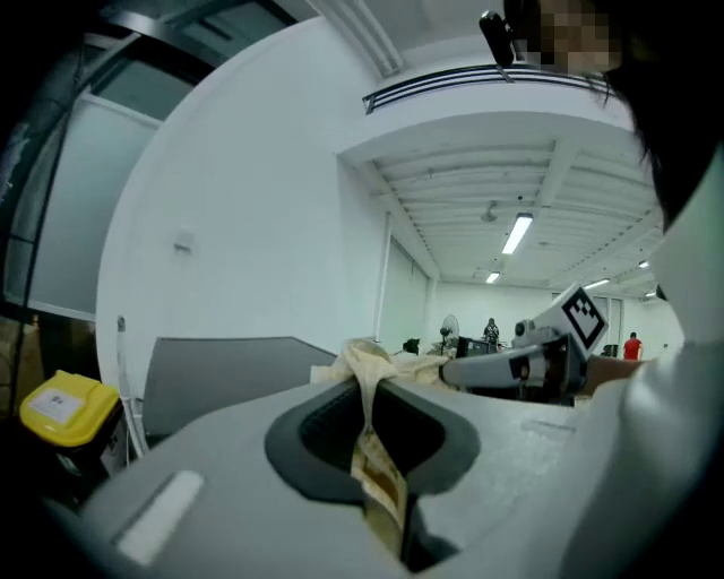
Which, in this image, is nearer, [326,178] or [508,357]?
[508,357]

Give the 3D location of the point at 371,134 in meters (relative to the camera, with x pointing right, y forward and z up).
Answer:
(0.048, 1.087, 1.293)

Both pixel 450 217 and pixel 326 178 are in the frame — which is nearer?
pixel 326 178

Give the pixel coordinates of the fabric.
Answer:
[373,452]

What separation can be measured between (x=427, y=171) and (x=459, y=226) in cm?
129.2

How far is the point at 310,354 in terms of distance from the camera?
58.6cm

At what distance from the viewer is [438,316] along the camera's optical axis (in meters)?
5.174

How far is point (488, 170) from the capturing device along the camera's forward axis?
1.278 m

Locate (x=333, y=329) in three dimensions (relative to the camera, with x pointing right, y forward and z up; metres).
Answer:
(-0.288, 1.474, -0.331)

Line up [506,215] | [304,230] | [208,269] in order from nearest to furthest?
[208,269] < [304,230] < [506,215]

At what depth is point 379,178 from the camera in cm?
173.2

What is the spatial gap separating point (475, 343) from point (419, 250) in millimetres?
2073

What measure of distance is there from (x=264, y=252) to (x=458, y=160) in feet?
6.199

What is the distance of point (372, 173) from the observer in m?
1.626

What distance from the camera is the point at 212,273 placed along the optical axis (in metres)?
0.674

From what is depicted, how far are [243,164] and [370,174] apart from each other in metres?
1.280

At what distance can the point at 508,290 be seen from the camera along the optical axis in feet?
14.113

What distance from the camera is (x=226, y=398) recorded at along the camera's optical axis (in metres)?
0.228
